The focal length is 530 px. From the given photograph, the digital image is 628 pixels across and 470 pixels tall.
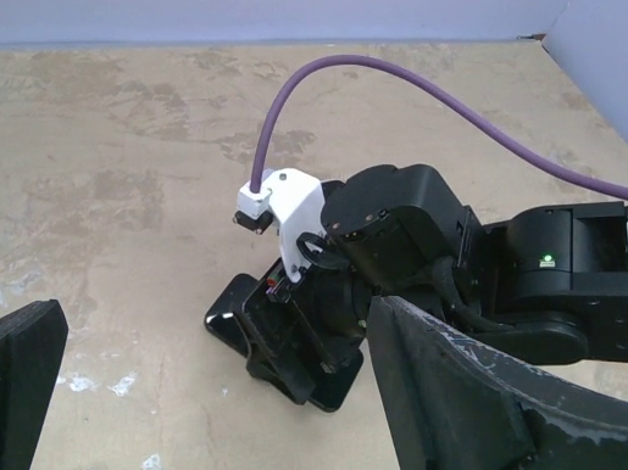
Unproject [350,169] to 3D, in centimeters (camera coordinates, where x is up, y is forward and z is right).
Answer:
(8.0, 65.3, 4.2)

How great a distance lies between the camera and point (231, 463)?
42.6cm

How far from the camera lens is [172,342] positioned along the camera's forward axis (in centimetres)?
46.6

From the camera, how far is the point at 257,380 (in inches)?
18.57

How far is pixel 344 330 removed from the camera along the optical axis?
1.253 ft

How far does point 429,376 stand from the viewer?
11.1cm

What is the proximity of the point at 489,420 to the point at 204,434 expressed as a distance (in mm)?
390

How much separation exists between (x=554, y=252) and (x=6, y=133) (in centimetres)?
53.8

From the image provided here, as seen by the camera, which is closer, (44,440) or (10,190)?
(44,440)

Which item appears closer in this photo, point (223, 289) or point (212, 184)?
point (223, 289)

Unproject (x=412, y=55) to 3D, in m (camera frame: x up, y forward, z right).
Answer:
(0.280, 0.833, 0.150)

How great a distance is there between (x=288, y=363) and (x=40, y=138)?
0.38 metres

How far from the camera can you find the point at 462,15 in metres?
0.89

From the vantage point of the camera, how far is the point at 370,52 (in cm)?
80.7

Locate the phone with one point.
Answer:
[227,320]

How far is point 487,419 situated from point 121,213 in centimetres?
49.5

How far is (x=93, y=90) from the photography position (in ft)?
1.99
